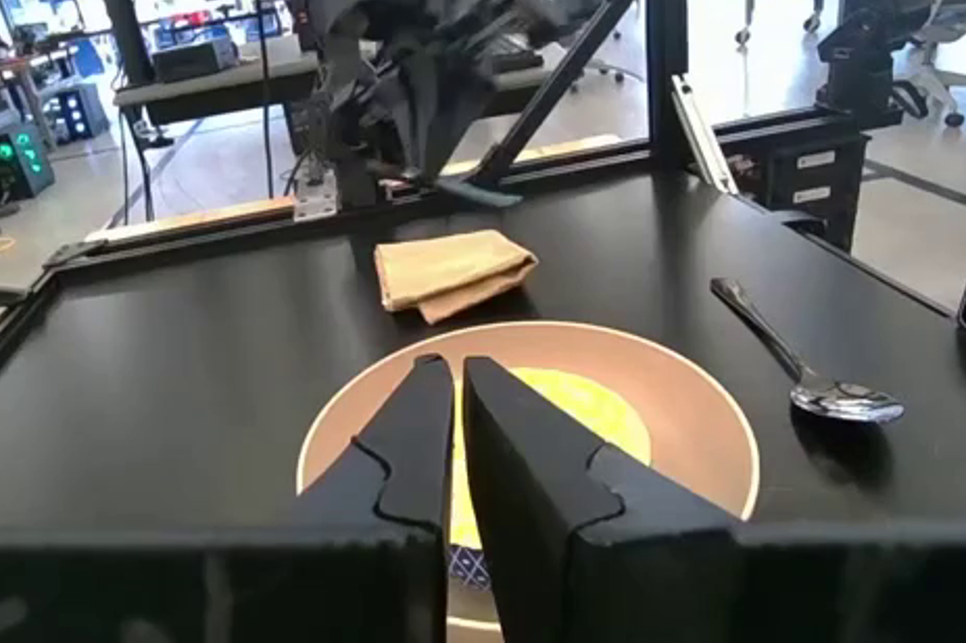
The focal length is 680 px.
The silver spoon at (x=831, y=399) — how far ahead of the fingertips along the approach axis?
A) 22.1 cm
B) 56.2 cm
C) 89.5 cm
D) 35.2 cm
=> A)
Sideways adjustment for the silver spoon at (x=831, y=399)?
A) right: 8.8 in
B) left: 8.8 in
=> A)
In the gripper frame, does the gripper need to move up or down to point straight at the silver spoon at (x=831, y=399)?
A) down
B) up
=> A)
